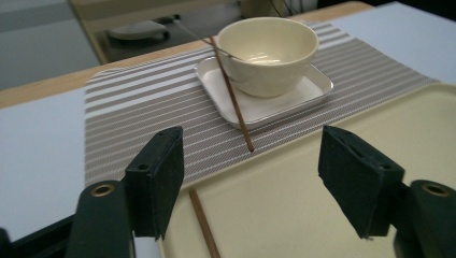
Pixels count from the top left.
Question: Judging by the image, how wide do you think the cream bowl is?
(A) 10 centimetres (B) 17 centimetres (C) 6 centimetres
Answer: A

Question: Depth estimate for the chopstick at <251, 147>, please.
(A) 41 centimetres (B) 22 centimetres (C) 75 centimetres
Answer: B

Question: How far away does the white plate at <261, 110> sit from the point where this was shot?
(A) 29 centimetres (B) 86 centimetres (C) 50 centimetres
Answer: A

